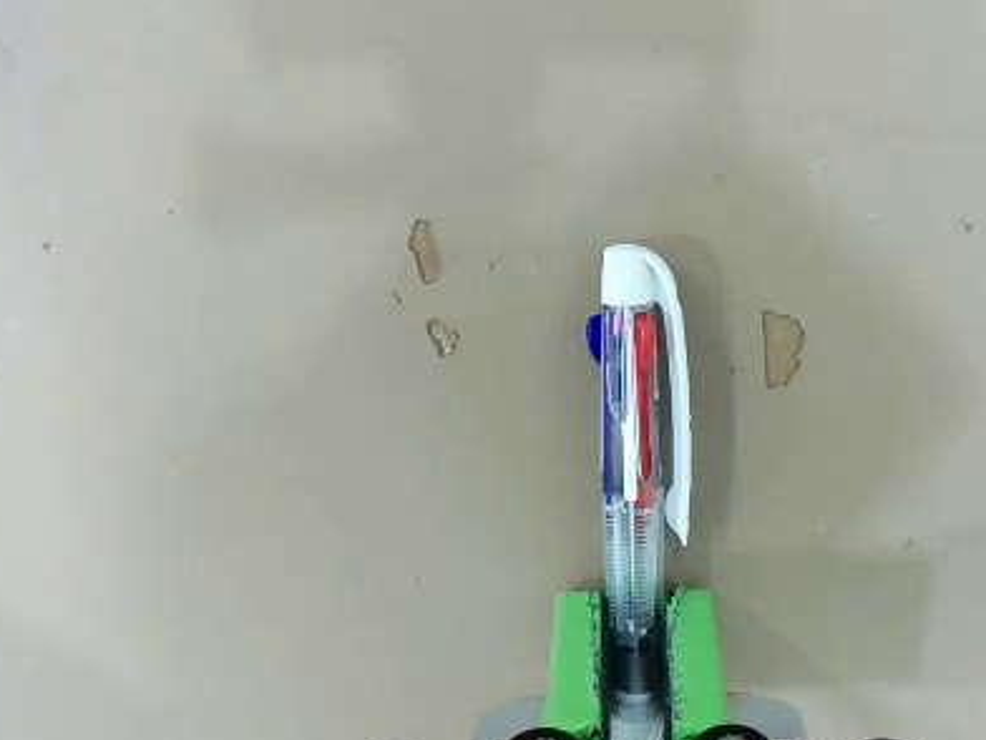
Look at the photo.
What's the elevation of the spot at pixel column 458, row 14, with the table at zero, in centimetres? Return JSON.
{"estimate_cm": 0.0}
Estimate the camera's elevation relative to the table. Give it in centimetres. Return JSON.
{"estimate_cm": 13.7}
